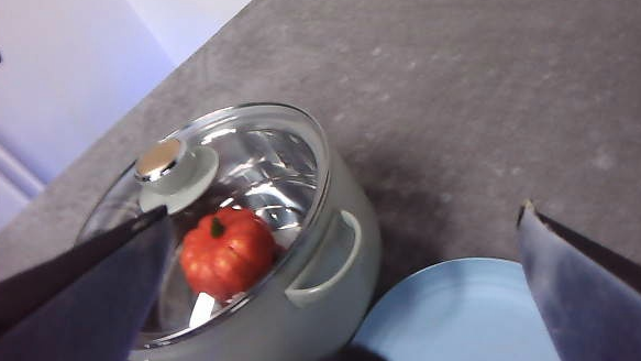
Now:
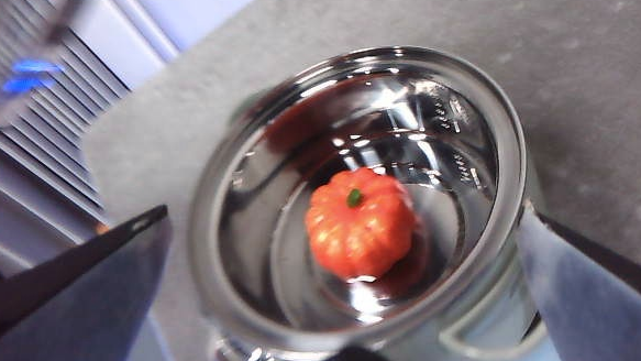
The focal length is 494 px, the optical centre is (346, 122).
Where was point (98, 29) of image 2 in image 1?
out of view
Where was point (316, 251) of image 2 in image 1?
[191, 281]
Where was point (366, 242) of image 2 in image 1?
[230, 258]
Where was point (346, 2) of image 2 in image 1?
[209, 103]
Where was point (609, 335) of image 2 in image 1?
on the gripper
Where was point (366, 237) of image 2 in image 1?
[230, 254]
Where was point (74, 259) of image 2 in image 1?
on the gripper
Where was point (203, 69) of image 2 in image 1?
[79, 186]
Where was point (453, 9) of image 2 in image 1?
[296, 90]
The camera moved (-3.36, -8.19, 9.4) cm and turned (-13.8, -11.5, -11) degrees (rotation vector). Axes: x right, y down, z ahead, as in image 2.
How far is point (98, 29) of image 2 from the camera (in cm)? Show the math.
Same point in image 1: out of view, so can't triangulate
Estimated depth ≈ 130.7 cm
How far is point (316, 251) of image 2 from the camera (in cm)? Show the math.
Same point in image 1: (191, 281)
Lens distortion: small
Corrected for the turn = (191, 281) rotated by (13.8, 11.5, 11) degrees = (284, 133)
Disparity in y = 133 − 251 = -118 px
Pixels from centre = 133 − 122 = 11 px
Depth = (focal length × move down − pixels from centre × move ahead) / disparity = (494 × (-8.19) − 11 × 9.4) / (-118) = (-4045.86 − 103.4) / (-118) = -4149.26 / (-118) = 35.2 cm
